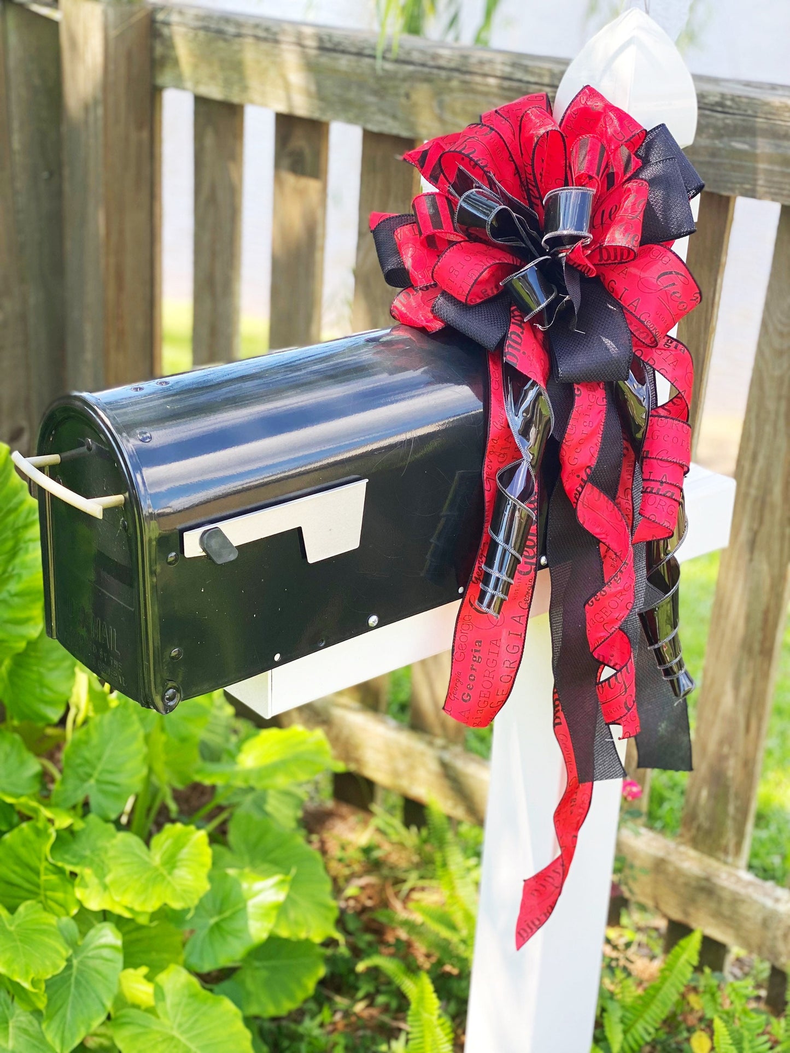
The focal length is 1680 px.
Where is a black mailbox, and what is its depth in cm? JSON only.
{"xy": [260, 507], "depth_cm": 119.7}
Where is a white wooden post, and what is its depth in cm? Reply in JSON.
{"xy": [524, 732], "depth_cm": 151.7}
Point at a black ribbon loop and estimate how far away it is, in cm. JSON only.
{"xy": [667, 187], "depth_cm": 129.0}
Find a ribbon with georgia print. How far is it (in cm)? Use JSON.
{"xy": [592, 383], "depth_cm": 130.3}
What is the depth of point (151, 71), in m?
2.305
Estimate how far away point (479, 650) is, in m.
1.330
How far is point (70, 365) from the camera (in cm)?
253.7
